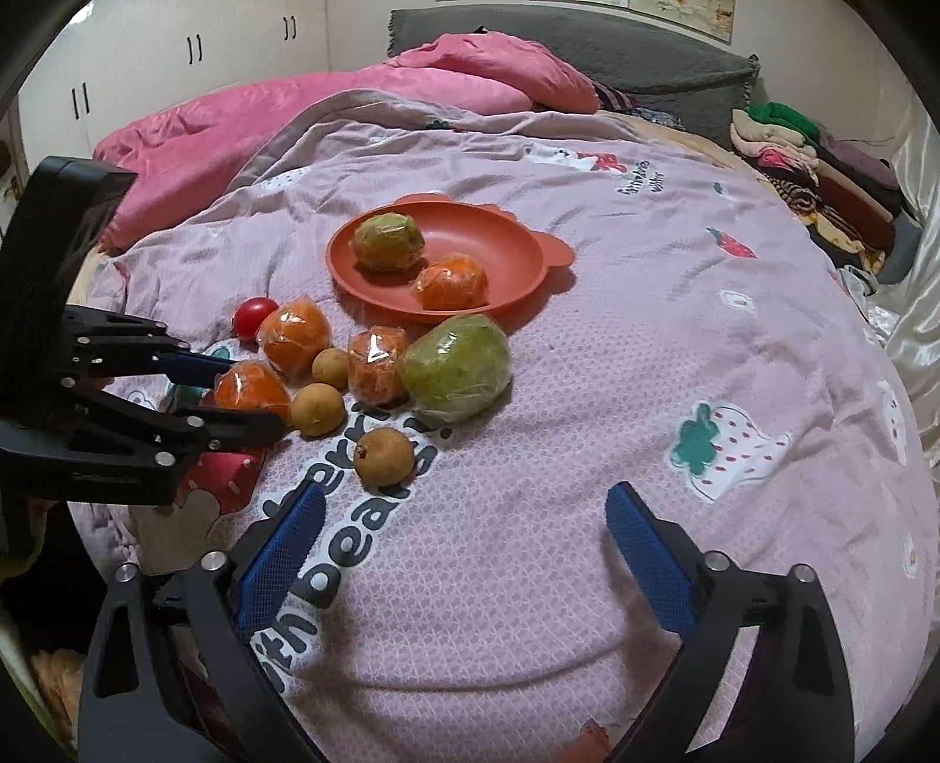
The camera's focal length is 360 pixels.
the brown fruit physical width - 2.6 cm
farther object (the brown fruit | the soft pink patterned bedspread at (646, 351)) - The soft pink patterned bedspread
